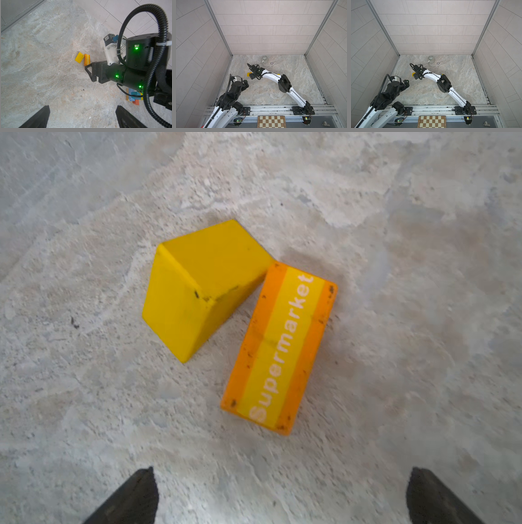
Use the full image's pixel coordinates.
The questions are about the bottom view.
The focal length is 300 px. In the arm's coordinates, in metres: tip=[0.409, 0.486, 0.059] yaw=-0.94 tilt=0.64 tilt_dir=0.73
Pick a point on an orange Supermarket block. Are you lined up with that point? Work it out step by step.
Orange Supermarket block: pixel (280, 349)
Spot straight below the gripper: (281, 460)
Offset right in the picture: about 0.000 m
Offset up in the picture: about 0.041 m
Picture right, in the arm's axes = (cos(yaw), sin(yaw)) = (cos(-0.94), sin(-0.94)) = (0.590, -0.808)
Picture up, in the arm's axes = (-sin(yaw), cos(yaw)) = (0.808, 0.590)
Move = offset right * picture right + offset up * picture up = 0.000 * (0.590, -0.808) + 0.041 * (0.808, 0.590) = (0.033, 0.024) m
Target = tip + move = (0.409, 0.486) + (0.033, 0.024) = (0.442, 0.510) m
Distance to move = sqrt(0.033^2 + 0.024^2) = 0.041 m
Lined up (within 0.02 m)? 0.041 >= 0.02, so no
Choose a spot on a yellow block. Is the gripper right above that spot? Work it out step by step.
Yellow block: pixel (199, 289)
Spot straight below the gripper: (281, 460)
Offset right in the picture: about -0.027 m
Offset up in the picture: about 0.059 m
Picture right, in the arm's axes = (cos(yaw), sin(yaw)) = (cos(-0.94), sin(-0.94)) = (0.590, -0.808)
Picture up, in the arm's axes = (-sin(yaw), cos(yaw)) = (0.808, 0.590)
Move = offset right * picture right + offset up * picture up = -0.027 * (0.590, -0.808) + 0.059 * (0.808, 0.590) = (0.032, 0.057) m
Target = tip + move = (0.409, 0.486) + (0.032, 0.057) = (0.441, 0.543) m
Distance to move = sqrt(0.032^2 + 0.057^2) = 0.065 m
Lined up (within 0.02 m)? 0.065 >= 0.02, so no
